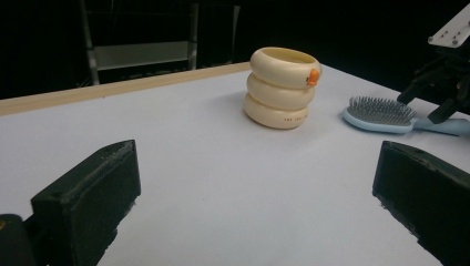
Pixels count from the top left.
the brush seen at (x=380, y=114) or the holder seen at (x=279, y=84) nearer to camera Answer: The holder is closer to the camera.
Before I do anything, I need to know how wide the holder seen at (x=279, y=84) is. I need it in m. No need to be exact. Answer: Close to 0.10m.
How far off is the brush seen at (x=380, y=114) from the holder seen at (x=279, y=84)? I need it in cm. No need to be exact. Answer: I'd say 21cm.
